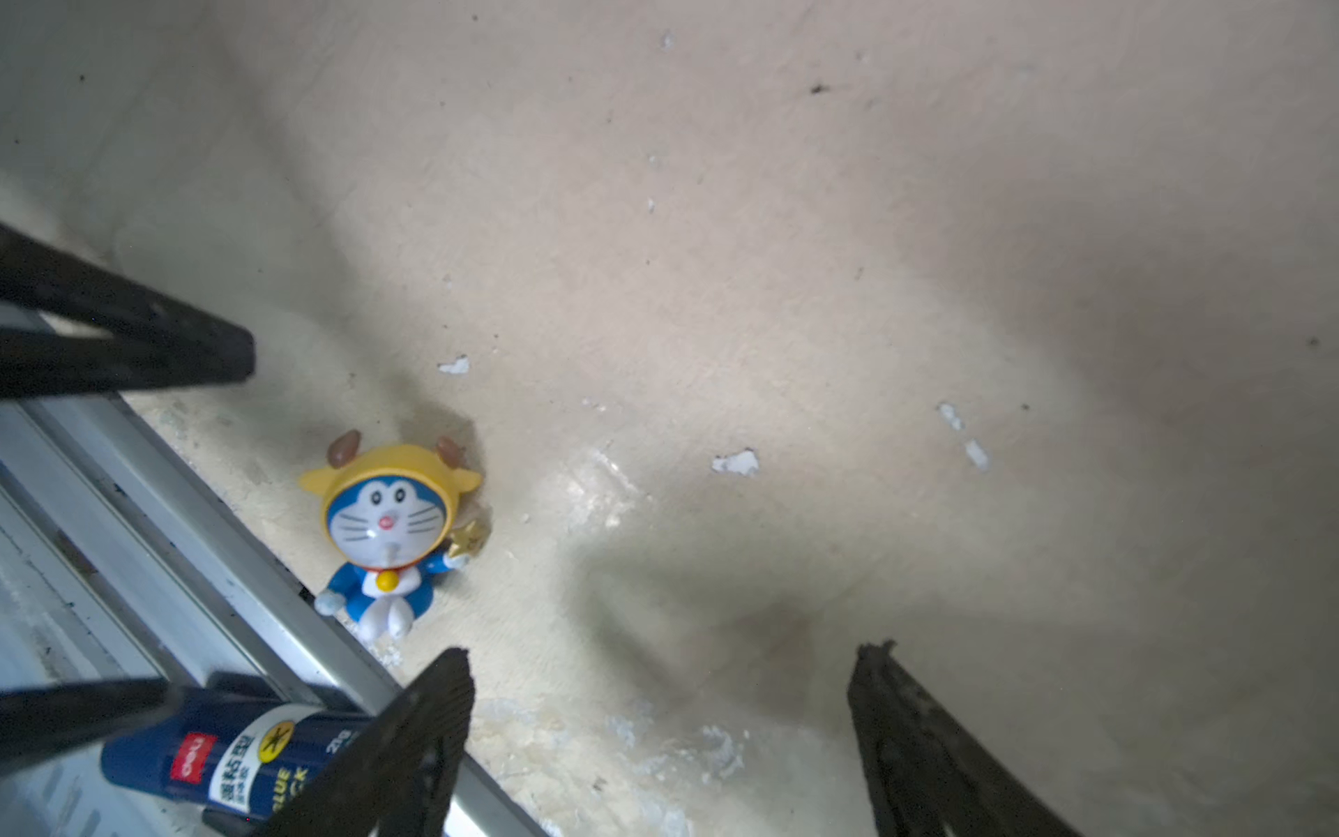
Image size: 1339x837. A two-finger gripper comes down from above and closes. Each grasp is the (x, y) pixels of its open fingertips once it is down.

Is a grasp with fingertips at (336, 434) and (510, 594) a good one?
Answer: Yes

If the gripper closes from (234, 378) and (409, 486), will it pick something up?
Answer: No

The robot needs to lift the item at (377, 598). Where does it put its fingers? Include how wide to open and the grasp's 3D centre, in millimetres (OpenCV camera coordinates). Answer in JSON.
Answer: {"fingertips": [[313, 451], [532, 591]], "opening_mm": 76, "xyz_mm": [-67, 27, 128]}

